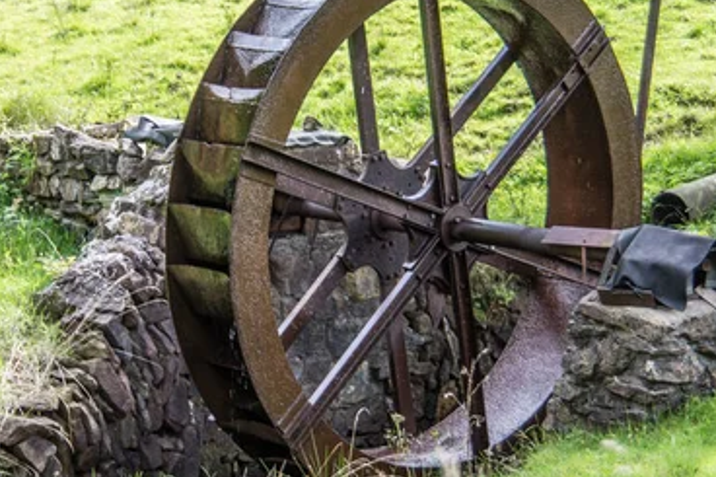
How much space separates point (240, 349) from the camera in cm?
687

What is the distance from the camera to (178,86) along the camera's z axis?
13.1 m

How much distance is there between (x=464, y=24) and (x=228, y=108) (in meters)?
7.70

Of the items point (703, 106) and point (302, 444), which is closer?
point (302, 444)

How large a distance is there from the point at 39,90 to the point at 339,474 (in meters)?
7.20

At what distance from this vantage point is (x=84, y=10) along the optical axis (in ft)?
51.0

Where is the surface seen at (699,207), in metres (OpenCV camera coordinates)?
(2.40, -0.22, 9.91)

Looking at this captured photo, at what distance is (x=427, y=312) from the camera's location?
9140 millimetres

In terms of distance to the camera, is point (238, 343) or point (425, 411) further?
point (425, 411)

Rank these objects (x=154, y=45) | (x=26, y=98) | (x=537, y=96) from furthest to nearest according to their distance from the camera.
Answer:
(x=154, y=45), (x=26, y=98), (x=537, y=96)

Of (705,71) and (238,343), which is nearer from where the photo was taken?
(238,343)

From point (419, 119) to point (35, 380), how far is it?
5.90m

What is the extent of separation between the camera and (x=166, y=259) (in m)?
7.21

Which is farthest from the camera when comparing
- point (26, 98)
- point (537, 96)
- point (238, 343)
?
point (26, 98)

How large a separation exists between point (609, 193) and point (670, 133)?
373 centimetres

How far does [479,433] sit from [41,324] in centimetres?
242

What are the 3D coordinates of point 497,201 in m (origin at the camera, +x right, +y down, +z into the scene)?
(1.06, -0.28, 10.67)

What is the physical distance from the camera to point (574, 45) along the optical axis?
321 inches

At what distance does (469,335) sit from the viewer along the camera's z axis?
7.80 m

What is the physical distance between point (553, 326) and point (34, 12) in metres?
9.16

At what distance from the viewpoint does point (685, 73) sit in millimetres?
12885

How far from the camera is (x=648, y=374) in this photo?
21.9 ft

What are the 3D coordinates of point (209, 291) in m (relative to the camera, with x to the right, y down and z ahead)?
(-0.75, 0.26, 7.05)
